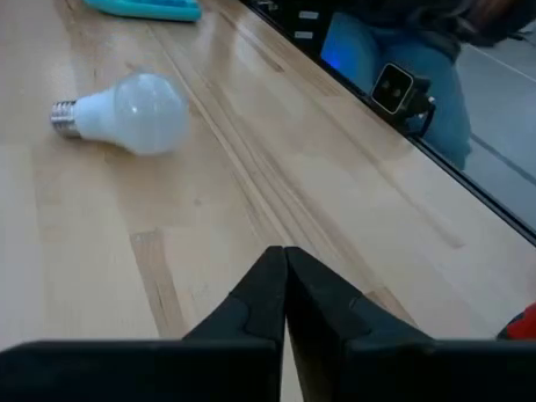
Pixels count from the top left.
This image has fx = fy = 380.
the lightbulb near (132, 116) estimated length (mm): 76
